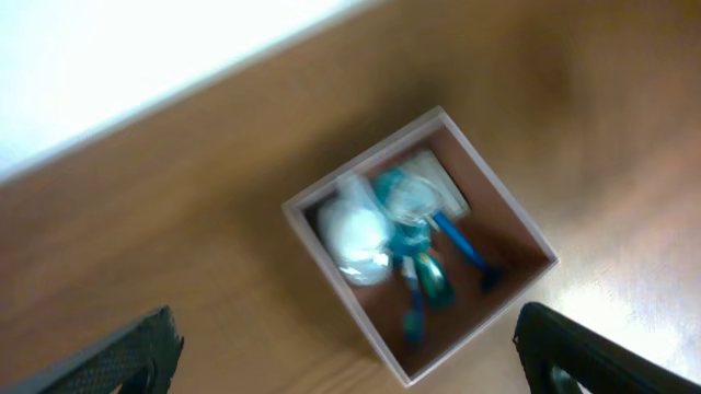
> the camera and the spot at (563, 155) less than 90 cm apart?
yes
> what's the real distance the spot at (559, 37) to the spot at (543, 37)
2.5 cm
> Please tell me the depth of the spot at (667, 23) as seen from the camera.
55.1 cm
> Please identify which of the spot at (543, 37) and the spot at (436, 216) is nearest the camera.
the spot at (436, 216)
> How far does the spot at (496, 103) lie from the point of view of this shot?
48.7 cm
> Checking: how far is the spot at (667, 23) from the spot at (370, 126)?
51.0 cm
